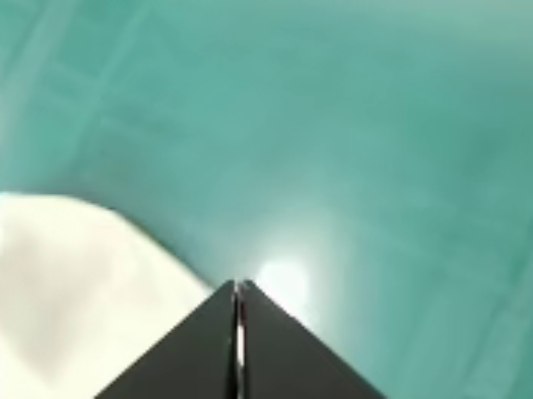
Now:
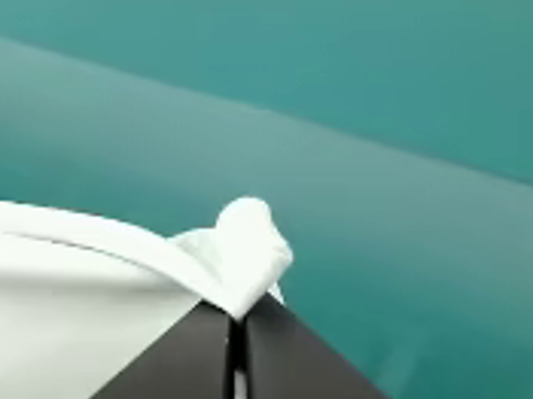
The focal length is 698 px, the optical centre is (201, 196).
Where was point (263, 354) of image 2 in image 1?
on the gripper
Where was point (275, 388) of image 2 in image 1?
on the gripper
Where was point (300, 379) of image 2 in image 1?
on the gripper
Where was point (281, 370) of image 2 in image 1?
on the gripper
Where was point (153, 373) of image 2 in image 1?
on the gripper
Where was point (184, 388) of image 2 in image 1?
on the gripper
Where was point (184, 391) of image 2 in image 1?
on the gripper
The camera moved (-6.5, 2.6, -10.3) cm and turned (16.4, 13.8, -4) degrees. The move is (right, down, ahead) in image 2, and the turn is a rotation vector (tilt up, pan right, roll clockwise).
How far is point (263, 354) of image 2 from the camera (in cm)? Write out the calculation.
Same point in image 1: it moves with the camera, so can't triangulate
Estimated depth ≈ 12.5 cm
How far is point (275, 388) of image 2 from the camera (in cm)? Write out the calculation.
Same point in image 1: it moves with the camera, so can't triangulate
Estimated depth ≈ 11.2 cm
